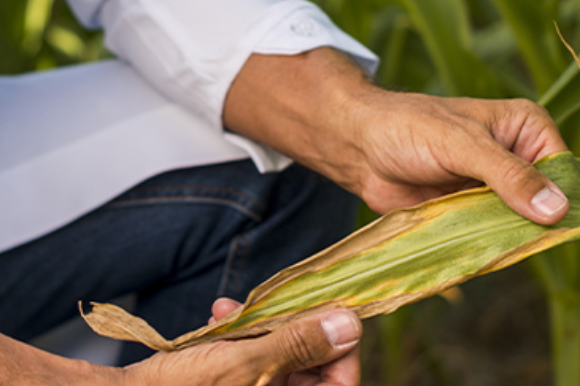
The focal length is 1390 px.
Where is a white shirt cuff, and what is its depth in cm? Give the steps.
Position in the image: (286, 42)
Edges: (248, 154), (317, 7)
Apparent size = √((317 − 248)² + (154 − 7)²) = 162 px
Actual size ≈ 10.5 cm
Distance from the camera = focal length × actual size ÷ apparent size = 1390 × 10.5 ÷ 162 = 90.1 cm
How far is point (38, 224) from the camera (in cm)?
92.5
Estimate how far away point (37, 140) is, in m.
0.951
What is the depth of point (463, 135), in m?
0.739
